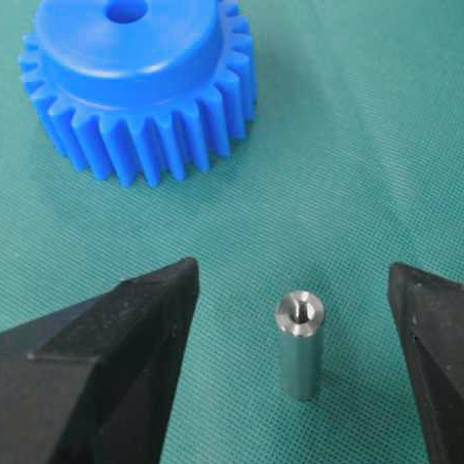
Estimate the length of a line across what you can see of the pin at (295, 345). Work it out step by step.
Actual size ≈ 1.0 cm
Edge pixels: (281, 345), (322, 345)
Size in pixels = 322 - 281 = 41 px
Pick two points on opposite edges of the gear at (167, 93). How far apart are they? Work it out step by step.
Actual size ≈ 7.7 cm
Edge pixels: (27, 93), (255, 93)
Size in pixels = 255 - 27 = 228 px
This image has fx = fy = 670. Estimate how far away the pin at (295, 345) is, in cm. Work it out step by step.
Distance = focal length * actual size / size in pixels = 670 * 1.0 / 41 = 16.3 cm
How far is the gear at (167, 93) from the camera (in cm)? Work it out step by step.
Distance = focal length * actual size / size in pixels = 670 * 7.7 / 228 = 22.6 cm
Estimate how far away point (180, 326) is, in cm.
14.8
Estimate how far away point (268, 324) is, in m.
0.209
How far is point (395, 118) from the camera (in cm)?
25.0
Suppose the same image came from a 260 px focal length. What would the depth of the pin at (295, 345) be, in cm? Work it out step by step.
Distance = focal length * actual size / size in pixels = 260 * 1.0 / 41 = 6.3 cm
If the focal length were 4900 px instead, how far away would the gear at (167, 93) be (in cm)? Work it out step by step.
Distance = focal length * actual size / size in pixels = 4900 * 7.7 / 228 = 165.5 cm
